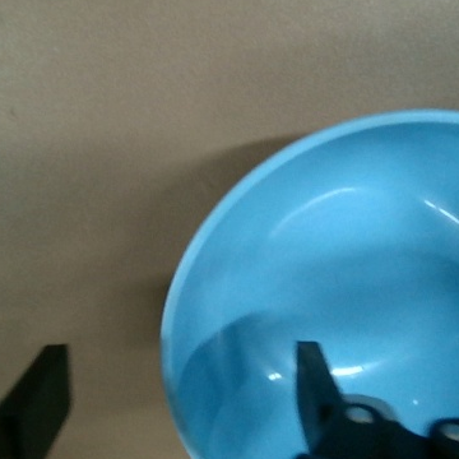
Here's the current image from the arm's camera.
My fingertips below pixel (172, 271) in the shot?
Yes.
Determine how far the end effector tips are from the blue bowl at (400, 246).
3.5 inches away.
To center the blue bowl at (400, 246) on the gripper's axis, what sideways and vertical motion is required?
The gripper should go 3.1 inches to the right and 1.4 inches up.
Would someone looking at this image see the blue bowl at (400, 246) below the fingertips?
No.
